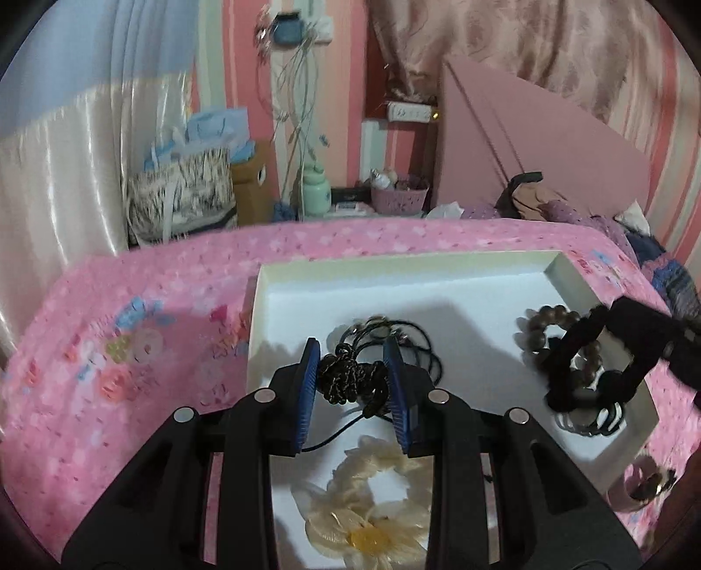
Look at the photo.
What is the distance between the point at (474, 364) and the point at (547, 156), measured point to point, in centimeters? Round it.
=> 109
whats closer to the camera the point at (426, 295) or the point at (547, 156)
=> point at (426, 295)
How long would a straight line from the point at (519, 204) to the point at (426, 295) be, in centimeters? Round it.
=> 83
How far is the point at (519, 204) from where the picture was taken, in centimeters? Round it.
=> 80
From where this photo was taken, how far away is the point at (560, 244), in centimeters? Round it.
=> 31
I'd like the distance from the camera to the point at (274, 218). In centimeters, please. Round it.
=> 90
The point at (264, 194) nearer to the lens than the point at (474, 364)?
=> no
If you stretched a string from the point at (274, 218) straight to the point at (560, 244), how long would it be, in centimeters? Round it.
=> 84
